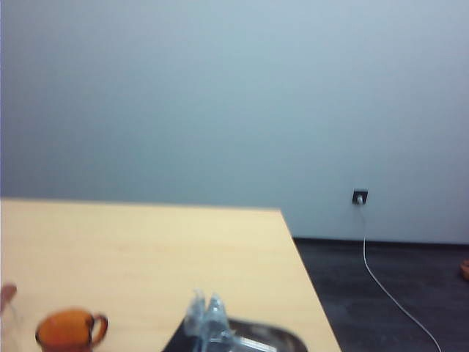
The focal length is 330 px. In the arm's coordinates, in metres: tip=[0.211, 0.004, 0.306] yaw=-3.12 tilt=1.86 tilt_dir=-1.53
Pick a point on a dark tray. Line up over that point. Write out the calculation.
Dark tray: at (271, 339)
Spot straight below the gripper: below the image
Offset right in the image ≈ 0.061 m
Offset up in the image ≈ 0.255 m
Image right, in the arm's axes = (cos(yaw), sin(yaw)) = (cos(-3.12), sin(-3.12)) = (-1.000, -0.022)
Image up, in the arm's axes = (-sin(yaw), cos(yaw)) = (0.022, -1.000)
Move = offset right · image right + offset up · image up = 0.061 · (-1.000, -0.022) + 0.255 · (0.022, -1.000) = (-0.055, -0.256) m
New position = tip + move = (0.211, 0.004) + (-0.055, -0.256) = (0.156, -0.252) m
Distance to move = √((-0.055)² + (-0.256)²) = 0.262 m
Lined up already (within 0.02 m)? 0.262 ≥ 0.02, so no
